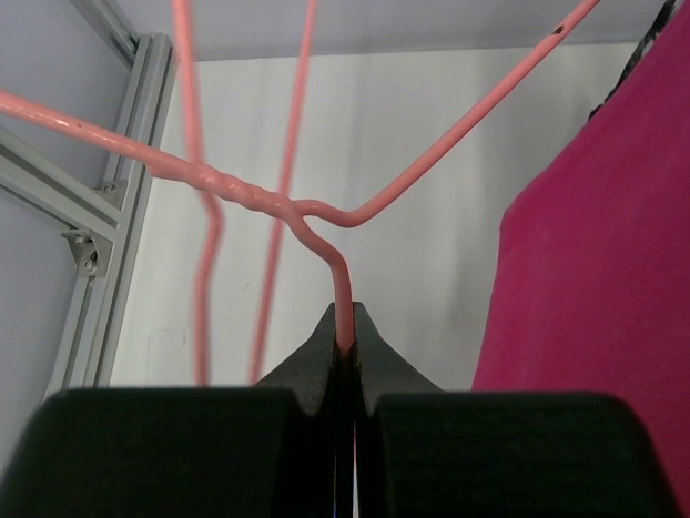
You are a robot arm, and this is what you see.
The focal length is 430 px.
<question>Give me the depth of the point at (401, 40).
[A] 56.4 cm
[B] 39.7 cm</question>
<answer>A</answer>
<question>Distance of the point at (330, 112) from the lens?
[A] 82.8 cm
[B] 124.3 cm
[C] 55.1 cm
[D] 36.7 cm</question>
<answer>C</answer>
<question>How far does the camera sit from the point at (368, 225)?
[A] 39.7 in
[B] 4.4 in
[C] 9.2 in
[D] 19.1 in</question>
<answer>D</answer>
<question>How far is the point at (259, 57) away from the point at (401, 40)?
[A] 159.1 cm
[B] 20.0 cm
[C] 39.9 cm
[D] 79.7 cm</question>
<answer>B</answer>
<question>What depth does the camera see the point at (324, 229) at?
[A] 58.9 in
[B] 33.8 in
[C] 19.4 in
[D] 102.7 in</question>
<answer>C</answer>
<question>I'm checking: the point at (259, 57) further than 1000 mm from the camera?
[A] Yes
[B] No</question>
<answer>B</answer>
